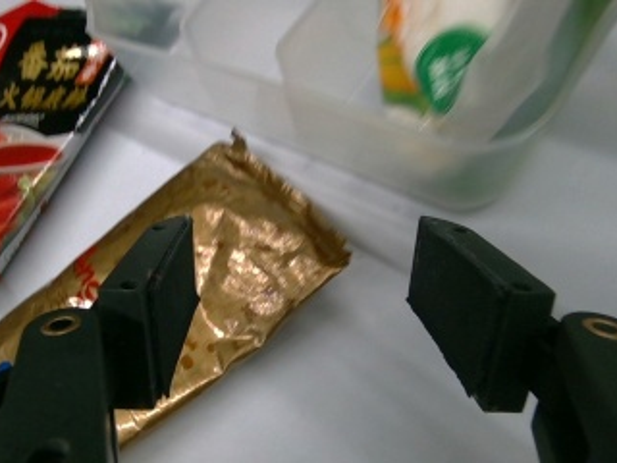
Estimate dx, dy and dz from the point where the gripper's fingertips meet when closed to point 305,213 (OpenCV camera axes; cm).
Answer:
(0.1, -1.4, 5.8)

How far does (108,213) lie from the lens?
214 millimetres

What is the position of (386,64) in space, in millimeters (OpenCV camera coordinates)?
(28, -60, 153)

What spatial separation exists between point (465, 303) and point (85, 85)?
0.239m

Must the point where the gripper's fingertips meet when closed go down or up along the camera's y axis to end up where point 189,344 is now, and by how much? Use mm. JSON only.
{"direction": "down", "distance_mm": 34}

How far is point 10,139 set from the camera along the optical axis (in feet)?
0.709

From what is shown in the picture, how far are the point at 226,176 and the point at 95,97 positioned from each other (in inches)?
4.46

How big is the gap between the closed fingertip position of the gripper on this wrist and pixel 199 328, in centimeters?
6.0

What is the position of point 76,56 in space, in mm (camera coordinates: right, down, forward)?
(-144, -108, 246)

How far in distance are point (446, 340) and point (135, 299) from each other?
0.064 metres

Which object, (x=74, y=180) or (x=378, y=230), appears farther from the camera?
(x=74, y=180)

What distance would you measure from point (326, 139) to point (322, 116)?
0.016 metres

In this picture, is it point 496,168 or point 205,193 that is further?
point 205,193

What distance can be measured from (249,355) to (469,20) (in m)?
0.133

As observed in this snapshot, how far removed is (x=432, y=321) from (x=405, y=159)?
0.069 meters

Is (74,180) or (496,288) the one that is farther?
(74,180)

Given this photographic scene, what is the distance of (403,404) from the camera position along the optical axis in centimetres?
14.5

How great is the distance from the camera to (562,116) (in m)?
0.186

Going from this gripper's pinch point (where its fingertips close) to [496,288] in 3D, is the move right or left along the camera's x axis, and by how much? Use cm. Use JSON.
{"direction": "right", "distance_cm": 3.5}

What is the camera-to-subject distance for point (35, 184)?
199mm

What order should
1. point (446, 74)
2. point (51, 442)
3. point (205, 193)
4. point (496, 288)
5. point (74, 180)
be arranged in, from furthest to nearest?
point (74, 180)
point (205, 193)
point (446, 74)
point (496, 288)
point (51, 442)

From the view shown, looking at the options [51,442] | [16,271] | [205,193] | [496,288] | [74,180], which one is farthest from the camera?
[74,180]

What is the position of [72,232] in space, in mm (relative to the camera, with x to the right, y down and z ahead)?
(-126, 1, 213)

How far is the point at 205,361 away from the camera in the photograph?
5.76 inches

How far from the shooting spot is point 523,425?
0.137 metres

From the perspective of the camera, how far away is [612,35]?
0.200m

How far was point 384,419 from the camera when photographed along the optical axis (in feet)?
0.474
